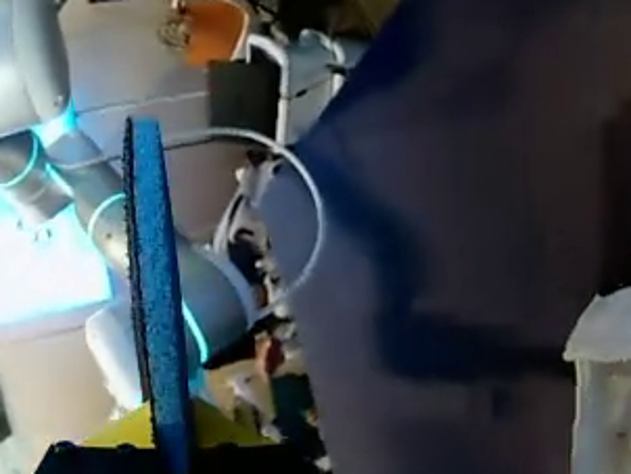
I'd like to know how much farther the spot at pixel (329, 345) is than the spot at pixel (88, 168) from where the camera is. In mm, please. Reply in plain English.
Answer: Approximately 332 millimetres.
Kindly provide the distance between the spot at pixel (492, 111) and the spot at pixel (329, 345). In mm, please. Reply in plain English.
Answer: I get 597 millimetres.
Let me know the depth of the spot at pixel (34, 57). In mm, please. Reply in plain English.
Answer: 255 millimetres or so.
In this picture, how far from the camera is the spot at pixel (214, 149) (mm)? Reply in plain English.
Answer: Maybe 2190 millimetres.
